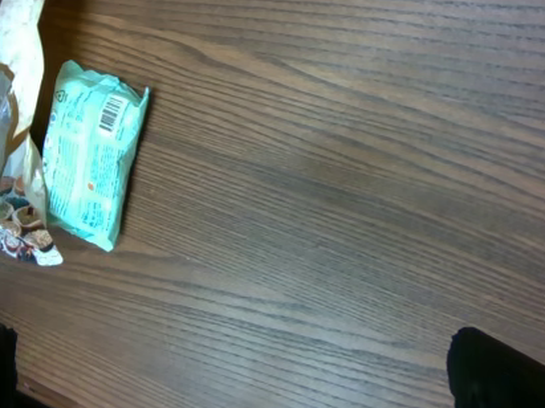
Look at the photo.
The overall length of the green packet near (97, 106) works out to 124mm.
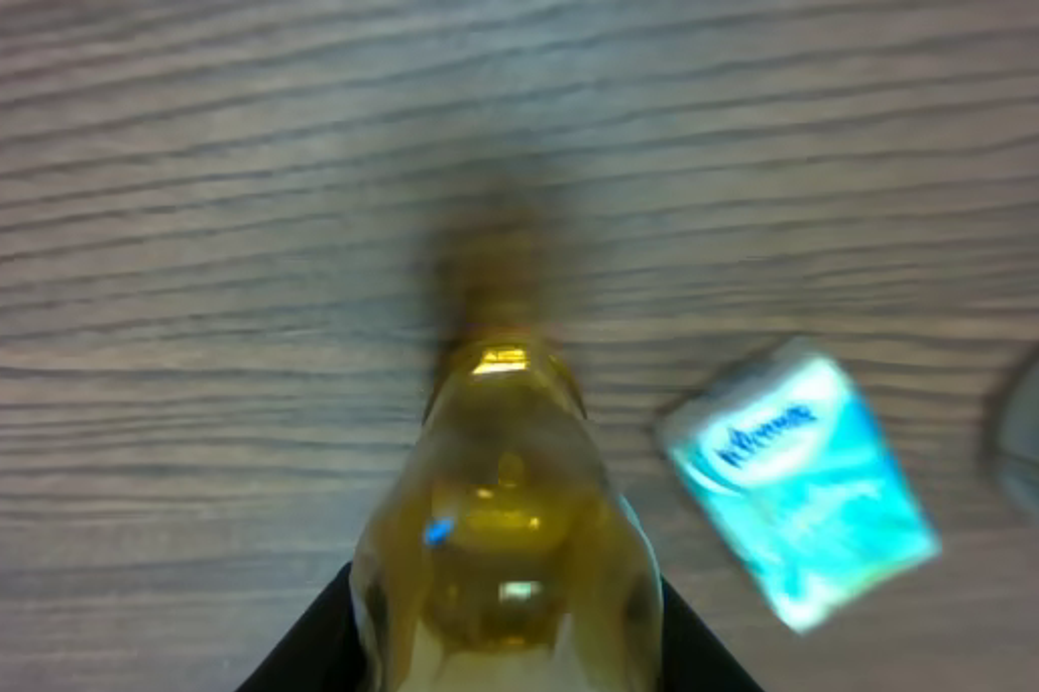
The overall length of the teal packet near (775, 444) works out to 78mm.
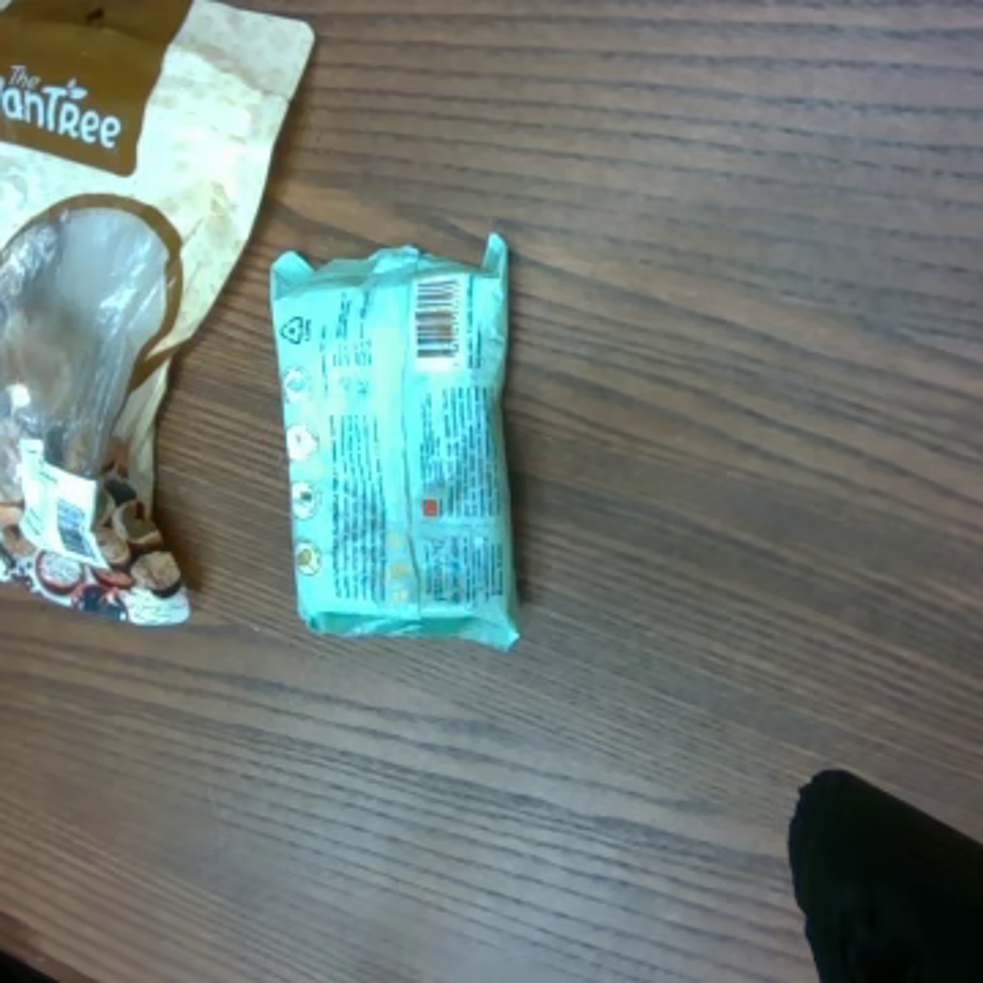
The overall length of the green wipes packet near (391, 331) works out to 125mm.
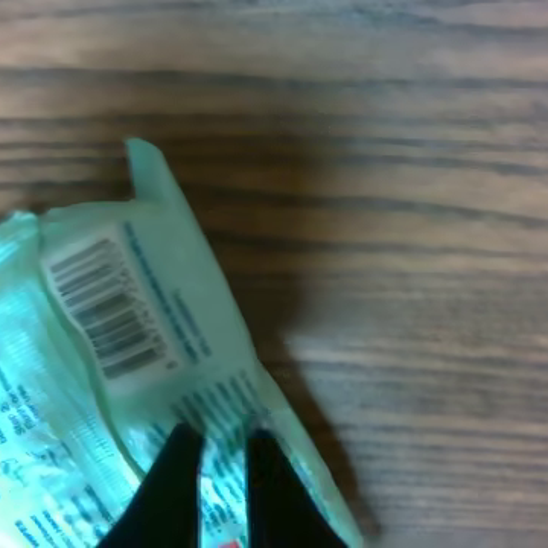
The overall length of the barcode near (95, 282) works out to 24mm.
